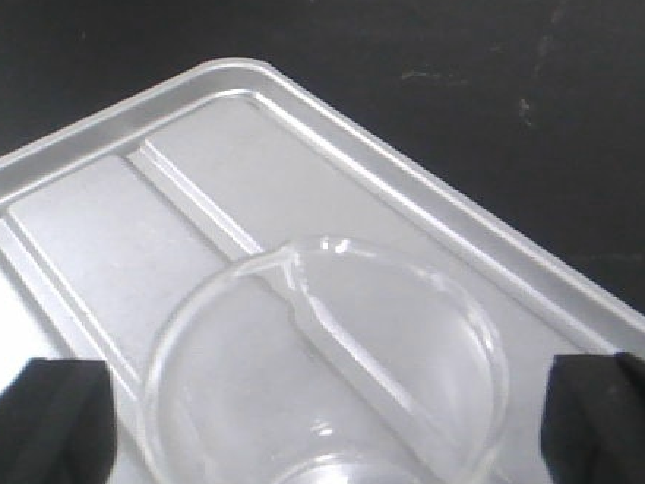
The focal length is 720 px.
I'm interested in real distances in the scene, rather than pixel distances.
distance pixel (442,480) to pixel (281,474): 3.1 centimeters
depth to pixel (534,391): 15.4 centimeters
farther target (pixel (164,78), pixel (50,201)): pixel (164,78)
lens-to-pixel (528,25) distance: 26.2 centimeters
pixel (50,201) ↔ pixel (534,391) distance: 13.5 centimeters
pixel (281,474) distance to camera: 13.6 centimeters
nearest pick (pixel (442,480), pixel (233,88)): pixel (442,480)
